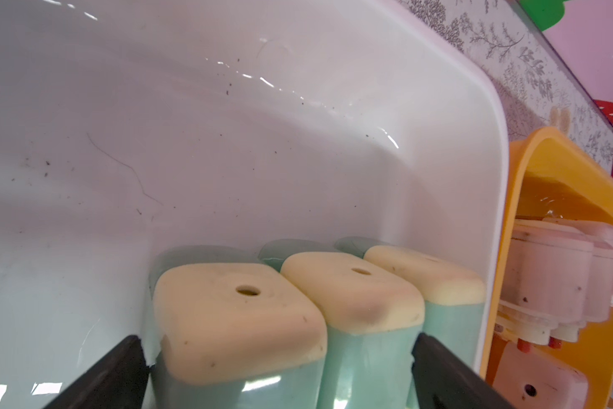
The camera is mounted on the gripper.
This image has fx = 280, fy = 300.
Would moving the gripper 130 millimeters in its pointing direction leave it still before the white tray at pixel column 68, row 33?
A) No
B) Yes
A
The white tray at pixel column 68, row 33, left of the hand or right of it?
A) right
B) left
B
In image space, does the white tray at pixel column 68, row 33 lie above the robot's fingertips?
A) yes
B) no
A
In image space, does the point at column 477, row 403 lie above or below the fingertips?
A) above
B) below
B
